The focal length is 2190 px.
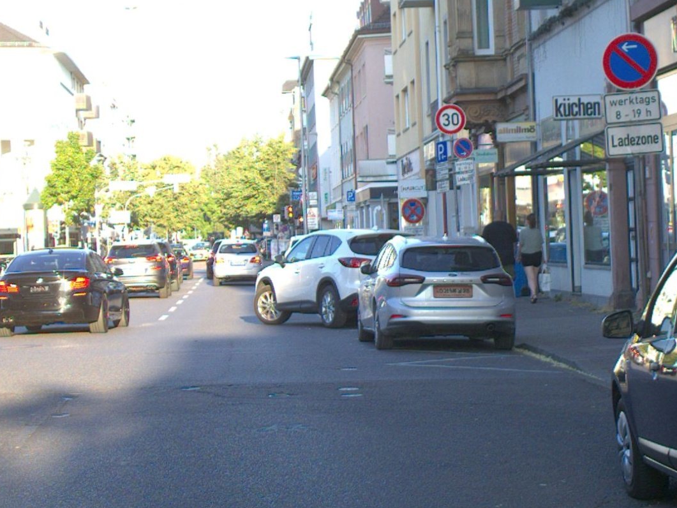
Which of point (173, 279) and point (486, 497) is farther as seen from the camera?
point (173, 279)

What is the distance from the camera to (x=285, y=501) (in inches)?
489

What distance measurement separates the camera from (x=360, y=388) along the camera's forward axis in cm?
2105

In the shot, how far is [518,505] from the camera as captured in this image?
12346 millimetres

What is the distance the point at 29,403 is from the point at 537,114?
2873 centimetres

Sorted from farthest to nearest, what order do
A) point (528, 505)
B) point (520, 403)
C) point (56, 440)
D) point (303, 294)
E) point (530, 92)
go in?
1. point (530, 92)
2. point (303, 294)
3. point (520, 403)
4. point (56, 440)
5. point (528, 505)

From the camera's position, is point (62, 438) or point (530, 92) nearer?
point (62, 438)

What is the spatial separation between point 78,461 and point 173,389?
6906 millimetres

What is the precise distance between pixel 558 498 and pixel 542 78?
32719mm

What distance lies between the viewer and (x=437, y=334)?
91.8 feet

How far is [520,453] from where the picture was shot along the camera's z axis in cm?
1482

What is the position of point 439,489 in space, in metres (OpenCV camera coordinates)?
(0.60, 1.39, 13.01)

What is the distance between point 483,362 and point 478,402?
6161 millimetres

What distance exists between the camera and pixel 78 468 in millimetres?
14154

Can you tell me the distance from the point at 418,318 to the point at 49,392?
7001 mm

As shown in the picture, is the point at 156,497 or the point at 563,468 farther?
the point at 563,468

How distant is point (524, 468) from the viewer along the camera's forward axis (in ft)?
46.0

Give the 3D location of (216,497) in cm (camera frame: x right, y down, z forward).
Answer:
(-70, 139, 1259)

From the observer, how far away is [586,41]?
40461mm

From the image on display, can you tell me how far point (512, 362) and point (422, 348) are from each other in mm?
3514

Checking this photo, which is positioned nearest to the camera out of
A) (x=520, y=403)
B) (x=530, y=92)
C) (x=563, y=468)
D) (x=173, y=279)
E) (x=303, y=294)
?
(x=563, y=468)

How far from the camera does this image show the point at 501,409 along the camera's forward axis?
1856 cm

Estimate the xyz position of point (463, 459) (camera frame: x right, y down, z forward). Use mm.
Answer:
(824, 1345, 14468)
